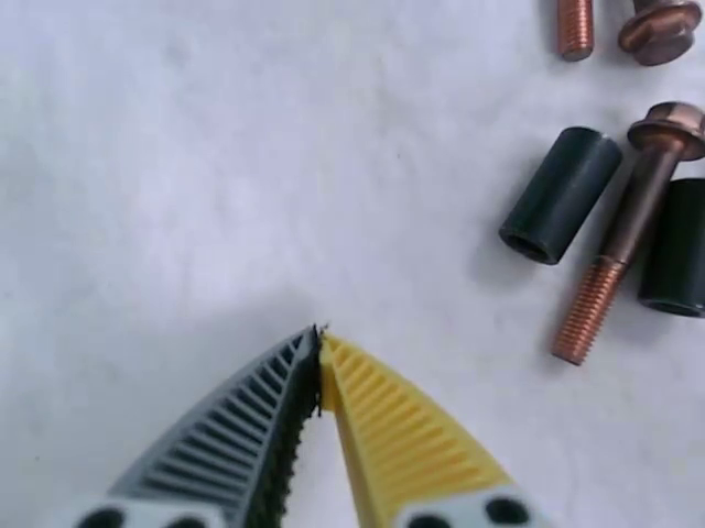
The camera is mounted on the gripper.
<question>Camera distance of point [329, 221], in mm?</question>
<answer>148 mm</answer>
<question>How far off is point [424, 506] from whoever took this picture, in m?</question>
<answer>0.077 m</answer>
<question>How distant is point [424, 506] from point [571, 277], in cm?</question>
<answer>8.9 cm</answer>
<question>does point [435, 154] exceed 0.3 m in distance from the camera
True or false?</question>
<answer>False</answer>
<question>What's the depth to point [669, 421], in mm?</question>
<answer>135 mm</answer>
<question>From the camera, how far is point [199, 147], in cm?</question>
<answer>15.3 cm</answer>
